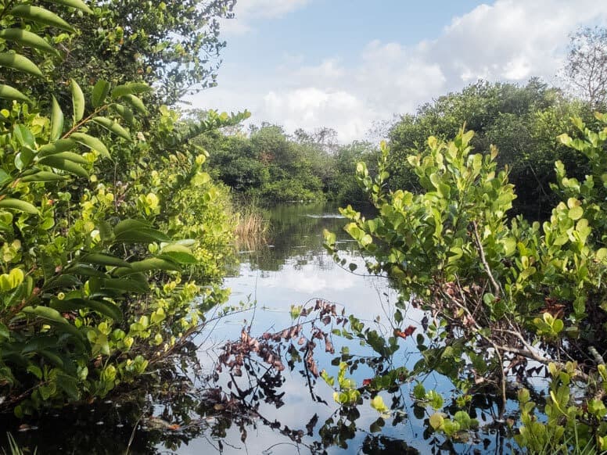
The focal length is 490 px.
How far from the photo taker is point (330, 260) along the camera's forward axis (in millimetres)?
9929

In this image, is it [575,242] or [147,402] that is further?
[147,402]

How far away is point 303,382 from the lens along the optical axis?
11.7 ft

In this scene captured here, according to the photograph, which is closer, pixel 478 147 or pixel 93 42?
pixel 93 42

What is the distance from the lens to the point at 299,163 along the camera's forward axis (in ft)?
120

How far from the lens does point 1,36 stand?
119cm

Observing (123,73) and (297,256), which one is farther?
(297,256)

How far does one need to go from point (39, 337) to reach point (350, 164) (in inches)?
1473

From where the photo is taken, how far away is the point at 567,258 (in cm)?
234

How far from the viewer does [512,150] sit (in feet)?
64.9

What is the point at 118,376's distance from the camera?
287 cm

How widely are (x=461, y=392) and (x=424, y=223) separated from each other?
96cm

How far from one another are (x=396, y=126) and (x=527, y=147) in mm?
12055

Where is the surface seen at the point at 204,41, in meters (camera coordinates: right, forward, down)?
(-1.11, 5.48, -2.09)

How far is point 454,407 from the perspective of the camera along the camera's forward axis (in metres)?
3.12

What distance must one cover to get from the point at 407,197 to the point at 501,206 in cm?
68

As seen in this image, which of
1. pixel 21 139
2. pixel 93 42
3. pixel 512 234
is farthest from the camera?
pixel 93 42

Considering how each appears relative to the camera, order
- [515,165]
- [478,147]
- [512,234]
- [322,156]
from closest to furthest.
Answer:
[512,234] < [515,165] < [478,147] < [322,156]

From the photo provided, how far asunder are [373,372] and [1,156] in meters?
2.81

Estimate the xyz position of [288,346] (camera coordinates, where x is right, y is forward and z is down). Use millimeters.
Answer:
(-130, 4154, 1009)

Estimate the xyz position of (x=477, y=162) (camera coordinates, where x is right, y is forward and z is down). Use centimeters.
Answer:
(85, 242, -32)

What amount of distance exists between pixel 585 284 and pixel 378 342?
111 cm

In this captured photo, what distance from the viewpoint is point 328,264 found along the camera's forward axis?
949 centimetres
